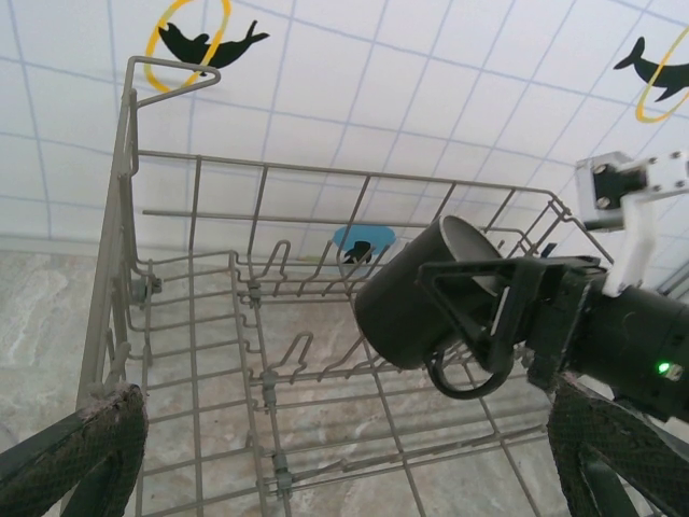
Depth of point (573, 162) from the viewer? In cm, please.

about 55.0 cm

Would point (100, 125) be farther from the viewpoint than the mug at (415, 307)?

yes

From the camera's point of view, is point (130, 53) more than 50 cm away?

no

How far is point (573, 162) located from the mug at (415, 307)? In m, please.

about 0.400 m

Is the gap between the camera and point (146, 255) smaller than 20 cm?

no

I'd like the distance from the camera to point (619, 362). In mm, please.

about 210 mm

